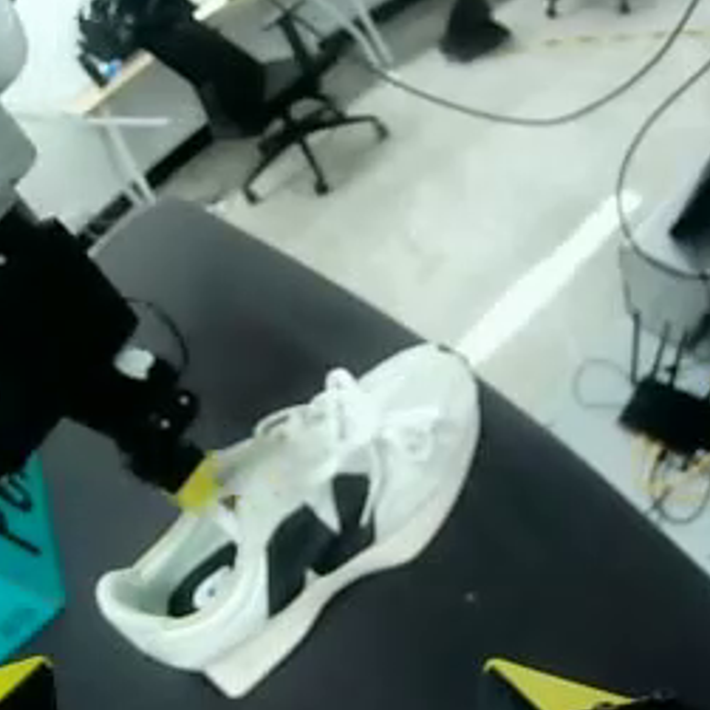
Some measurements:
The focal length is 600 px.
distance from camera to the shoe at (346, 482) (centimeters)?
36.4 cm
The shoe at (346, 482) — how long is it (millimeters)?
279 mm
